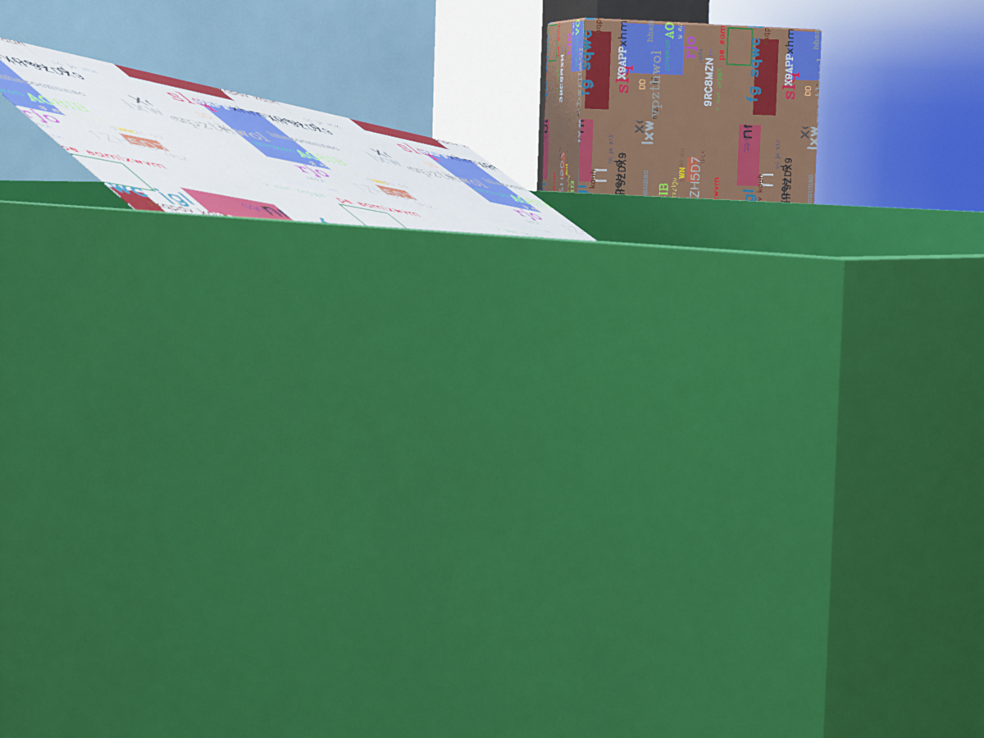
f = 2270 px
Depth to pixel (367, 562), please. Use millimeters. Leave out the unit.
375

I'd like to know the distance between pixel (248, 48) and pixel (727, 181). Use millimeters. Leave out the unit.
317

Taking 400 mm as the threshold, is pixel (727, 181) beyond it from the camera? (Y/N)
Y.

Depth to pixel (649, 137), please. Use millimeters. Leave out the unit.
853

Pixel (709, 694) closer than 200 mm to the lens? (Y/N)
N.

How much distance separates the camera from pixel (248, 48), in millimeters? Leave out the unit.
1090

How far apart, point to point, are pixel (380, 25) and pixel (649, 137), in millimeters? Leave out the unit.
323

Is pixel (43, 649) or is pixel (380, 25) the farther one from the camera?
pixel (380, 25)

